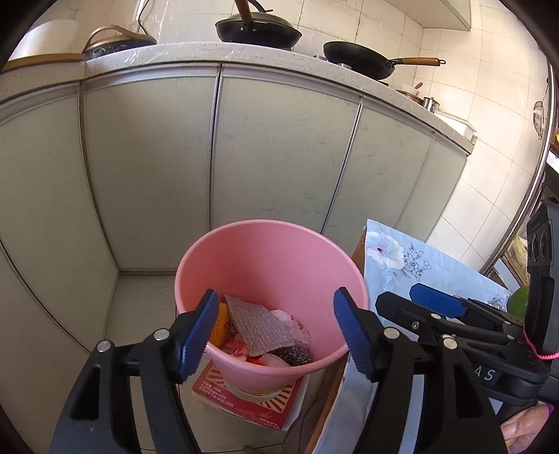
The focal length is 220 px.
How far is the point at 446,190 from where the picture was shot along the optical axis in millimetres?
833

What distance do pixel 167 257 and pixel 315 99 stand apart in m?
0.68

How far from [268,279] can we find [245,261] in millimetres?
60

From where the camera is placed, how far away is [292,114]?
0.49 meters

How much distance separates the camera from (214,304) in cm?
10.5

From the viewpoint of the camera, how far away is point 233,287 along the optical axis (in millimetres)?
361

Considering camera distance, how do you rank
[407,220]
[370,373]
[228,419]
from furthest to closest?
1. [407,220]
2. [228,419]
3. [370,373]

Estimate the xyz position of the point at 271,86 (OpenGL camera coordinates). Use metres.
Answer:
(-0.016, 0.367, -0.432)

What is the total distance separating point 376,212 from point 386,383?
844 mm

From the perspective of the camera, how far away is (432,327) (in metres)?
0.09

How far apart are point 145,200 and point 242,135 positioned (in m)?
0.33

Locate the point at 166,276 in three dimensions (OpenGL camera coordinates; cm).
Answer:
(-43.5, -15.1, -75.2)

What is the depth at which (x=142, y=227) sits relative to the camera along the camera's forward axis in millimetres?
582

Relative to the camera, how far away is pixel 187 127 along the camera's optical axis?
1.463 feet

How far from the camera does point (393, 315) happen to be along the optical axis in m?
0.12

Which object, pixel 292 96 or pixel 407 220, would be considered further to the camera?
pixel 407 220

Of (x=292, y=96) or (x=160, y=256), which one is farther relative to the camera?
(x=160, y=256)
